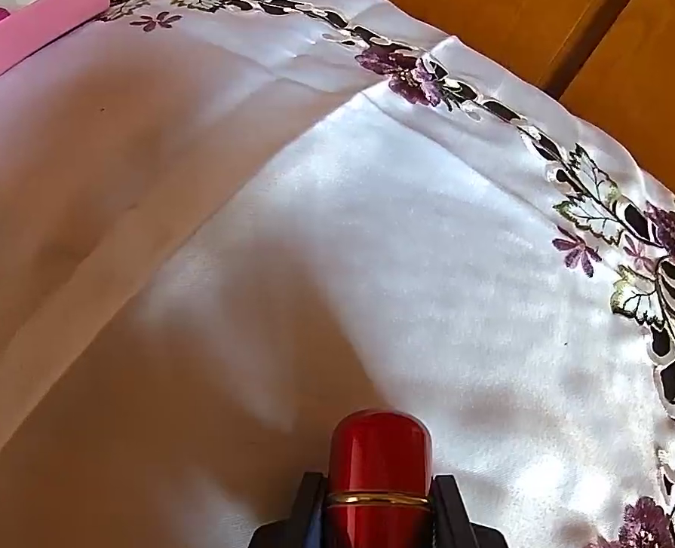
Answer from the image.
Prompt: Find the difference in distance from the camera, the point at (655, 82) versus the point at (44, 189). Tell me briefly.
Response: 165 mm behind.

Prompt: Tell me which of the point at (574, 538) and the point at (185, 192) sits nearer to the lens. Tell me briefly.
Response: The nearer one is the point at (574, 538).

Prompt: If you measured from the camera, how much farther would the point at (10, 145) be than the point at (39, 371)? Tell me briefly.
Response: Roughly 45 mm farther from the camera.

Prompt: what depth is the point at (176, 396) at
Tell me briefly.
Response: I'd estimate 117 mm.

